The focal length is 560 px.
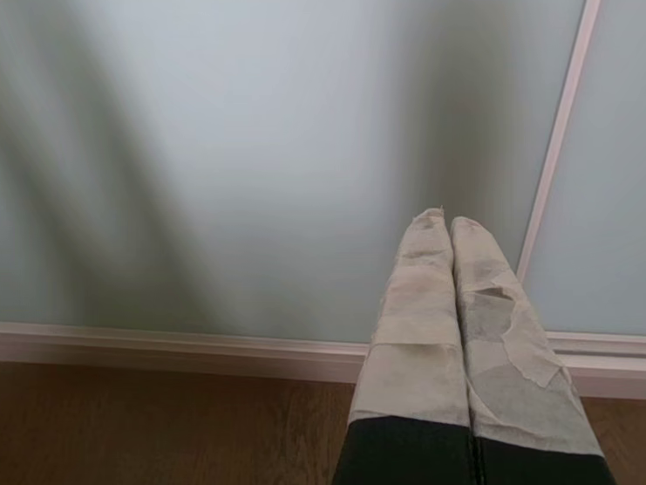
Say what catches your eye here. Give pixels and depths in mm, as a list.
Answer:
- brown wood-grain floor [96, 444]: 847 mm

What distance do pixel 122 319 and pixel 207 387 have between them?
161 millimetres

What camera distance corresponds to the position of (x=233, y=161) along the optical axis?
24.43 inches

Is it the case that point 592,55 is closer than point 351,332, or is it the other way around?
point 592,55

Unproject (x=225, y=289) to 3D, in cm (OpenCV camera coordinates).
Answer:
(-12.7, 6.2, 78.1)

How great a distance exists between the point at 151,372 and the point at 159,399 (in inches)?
2.11

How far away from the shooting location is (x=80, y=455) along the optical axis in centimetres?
83.7

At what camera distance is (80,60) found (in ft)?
1.846

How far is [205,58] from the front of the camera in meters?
0.540

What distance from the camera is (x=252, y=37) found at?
1.700 feet

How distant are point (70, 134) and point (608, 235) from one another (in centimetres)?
59.8

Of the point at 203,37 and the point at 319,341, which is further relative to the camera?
the point at 319,341

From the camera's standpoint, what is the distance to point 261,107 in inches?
22.36

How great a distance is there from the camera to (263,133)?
1.935 feet

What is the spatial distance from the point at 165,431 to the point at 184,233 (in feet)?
1.057

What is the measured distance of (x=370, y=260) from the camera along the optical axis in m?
0.701

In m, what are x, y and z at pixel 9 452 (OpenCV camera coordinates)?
(-0.438, 0.297, 0.853)
